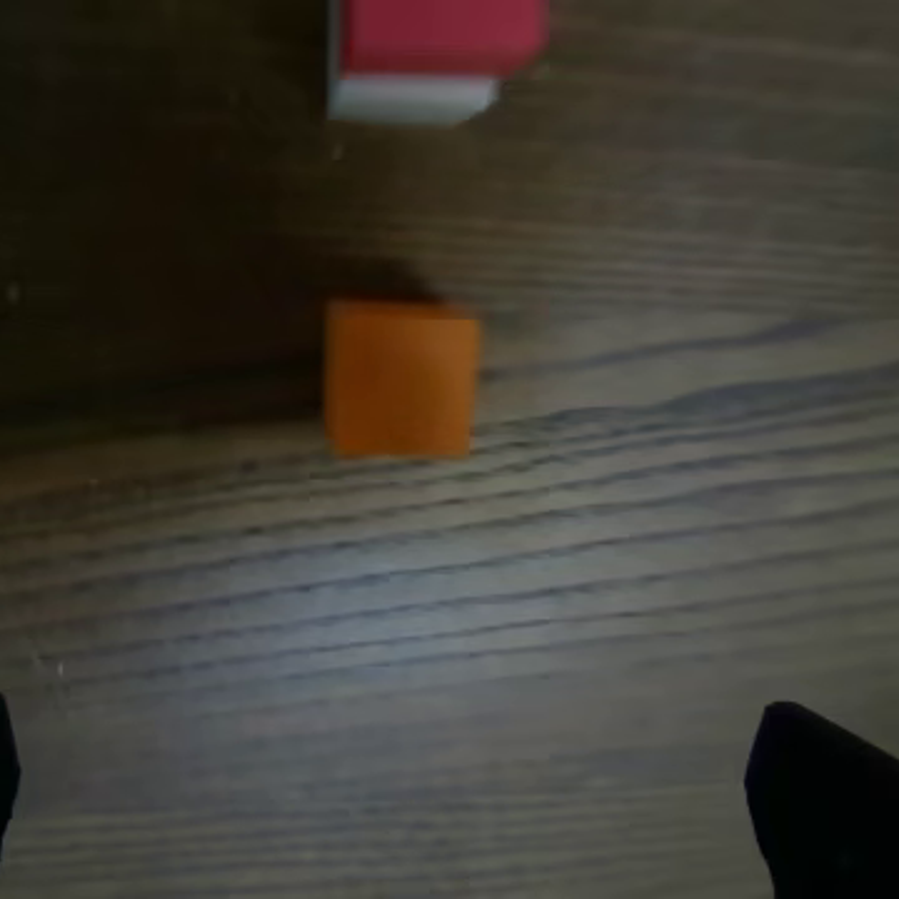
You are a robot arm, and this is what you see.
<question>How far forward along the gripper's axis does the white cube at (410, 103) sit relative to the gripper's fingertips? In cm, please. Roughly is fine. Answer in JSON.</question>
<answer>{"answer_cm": 8}</answer>
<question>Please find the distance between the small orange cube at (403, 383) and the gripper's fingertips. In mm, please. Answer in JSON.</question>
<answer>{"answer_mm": 68}</answer>
